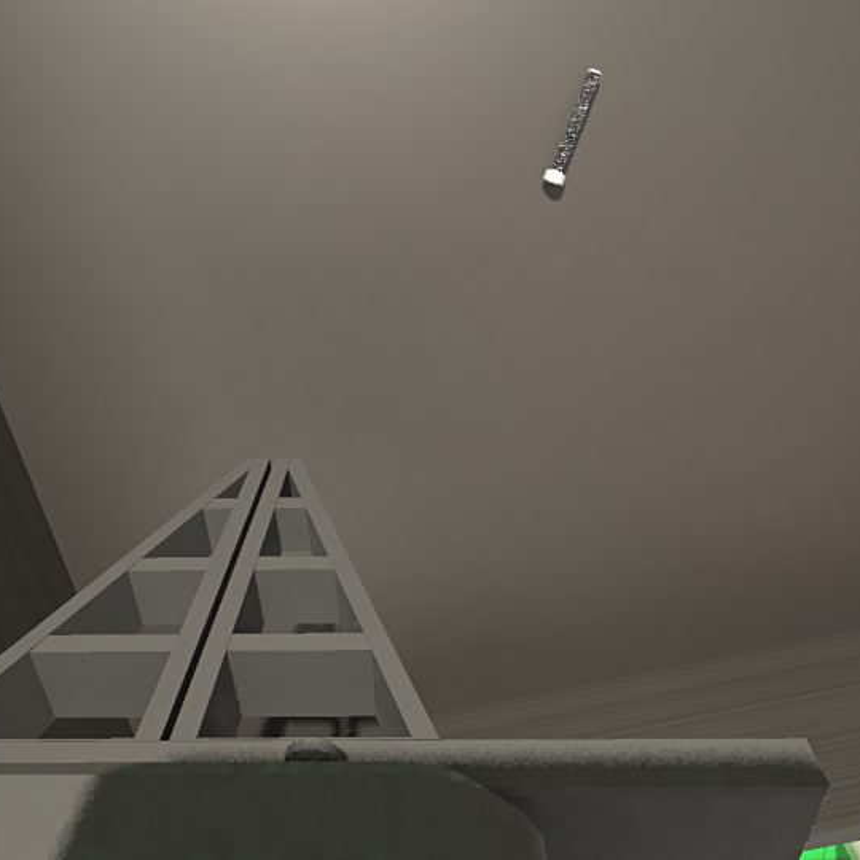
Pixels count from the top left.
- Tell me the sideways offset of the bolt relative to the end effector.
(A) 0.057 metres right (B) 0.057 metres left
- (A) 0.057 metres right
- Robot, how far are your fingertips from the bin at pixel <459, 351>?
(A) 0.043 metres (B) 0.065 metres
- (B) 0.065 metres
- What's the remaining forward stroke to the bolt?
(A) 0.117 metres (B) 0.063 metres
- (B) 0.063 metres
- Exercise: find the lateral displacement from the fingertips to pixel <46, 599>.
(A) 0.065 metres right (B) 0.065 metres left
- (B) 0.065 metres left
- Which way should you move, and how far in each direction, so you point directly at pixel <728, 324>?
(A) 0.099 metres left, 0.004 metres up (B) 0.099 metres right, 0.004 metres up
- (B) 0.099 metres right, 0.004 metres up
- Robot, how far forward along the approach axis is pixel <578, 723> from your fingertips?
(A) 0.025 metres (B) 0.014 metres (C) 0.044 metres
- (A) 0.025 metres
